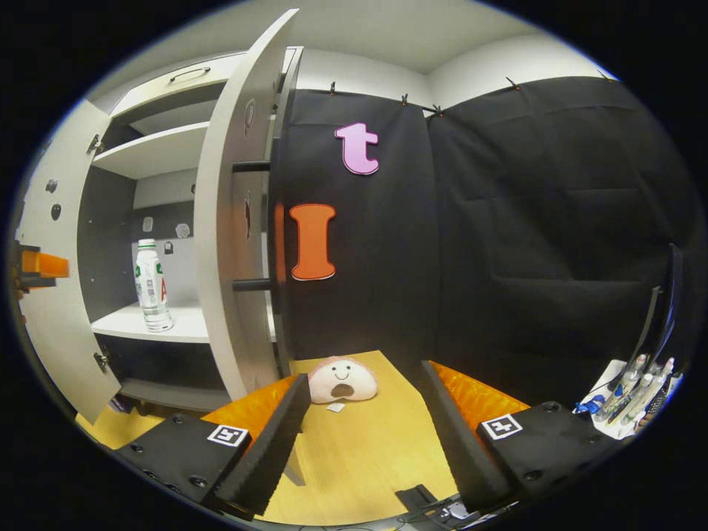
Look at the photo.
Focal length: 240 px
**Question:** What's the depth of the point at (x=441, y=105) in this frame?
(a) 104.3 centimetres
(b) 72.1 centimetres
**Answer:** a

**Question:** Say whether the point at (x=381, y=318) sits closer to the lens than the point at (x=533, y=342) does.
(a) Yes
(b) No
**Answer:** b

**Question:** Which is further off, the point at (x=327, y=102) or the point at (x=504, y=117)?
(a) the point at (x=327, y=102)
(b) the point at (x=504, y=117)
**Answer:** a

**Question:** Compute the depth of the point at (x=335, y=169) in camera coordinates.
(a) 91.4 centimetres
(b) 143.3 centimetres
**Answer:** a

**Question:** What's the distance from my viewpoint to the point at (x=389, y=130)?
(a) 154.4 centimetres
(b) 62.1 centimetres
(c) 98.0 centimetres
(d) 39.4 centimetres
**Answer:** c

